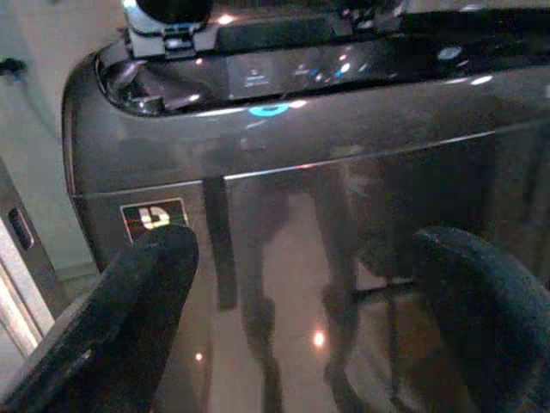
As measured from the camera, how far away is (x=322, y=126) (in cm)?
24.8

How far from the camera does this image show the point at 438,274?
0.087 m

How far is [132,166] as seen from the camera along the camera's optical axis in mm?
236

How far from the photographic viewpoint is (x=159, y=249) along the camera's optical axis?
0.261 feet

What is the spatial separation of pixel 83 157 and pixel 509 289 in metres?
0.247

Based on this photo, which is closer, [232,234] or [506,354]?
[506,354]

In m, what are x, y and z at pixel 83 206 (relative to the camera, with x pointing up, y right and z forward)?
(0.000, -0.135, 0.242)

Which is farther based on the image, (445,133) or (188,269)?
(445,133)

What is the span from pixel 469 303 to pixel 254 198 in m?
0.190

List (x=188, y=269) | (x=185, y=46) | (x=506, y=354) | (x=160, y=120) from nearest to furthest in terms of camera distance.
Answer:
(x=506, y=354) → (x=188, y=269) → (x=160, y=120) → (x=185, y=46)

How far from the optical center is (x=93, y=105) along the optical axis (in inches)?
8.97

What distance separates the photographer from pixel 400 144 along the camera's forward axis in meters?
0.265

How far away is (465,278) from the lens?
0.252 ft

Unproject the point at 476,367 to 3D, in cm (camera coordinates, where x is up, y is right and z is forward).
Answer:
(-3.4, 4.2, 7.3)

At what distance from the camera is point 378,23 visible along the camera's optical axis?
0.519 m

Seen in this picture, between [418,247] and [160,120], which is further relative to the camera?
[160,120]

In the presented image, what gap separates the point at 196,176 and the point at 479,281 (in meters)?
0.200

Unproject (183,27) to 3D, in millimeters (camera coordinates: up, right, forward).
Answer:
(193, -102, 378)

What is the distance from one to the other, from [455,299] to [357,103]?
0.629ft

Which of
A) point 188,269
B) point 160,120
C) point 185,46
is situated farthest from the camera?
point 185,46

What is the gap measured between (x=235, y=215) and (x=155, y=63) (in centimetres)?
23.7

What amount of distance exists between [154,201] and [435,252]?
0.661 feet

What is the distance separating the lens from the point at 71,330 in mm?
59
